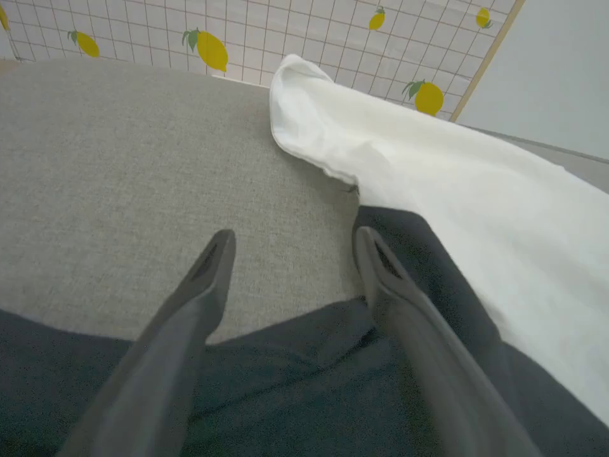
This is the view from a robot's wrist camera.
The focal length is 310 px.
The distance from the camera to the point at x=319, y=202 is 21 centimeters.
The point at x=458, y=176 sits 25 centimeters from the camera.
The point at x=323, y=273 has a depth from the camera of 18 centimeters.
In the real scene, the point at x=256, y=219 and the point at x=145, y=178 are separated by 8 centimeters, point to point.
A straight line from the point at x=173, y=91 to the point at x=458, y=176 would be 27 centimeters long.
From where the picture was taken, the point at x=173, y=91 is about 29 centimeters away.
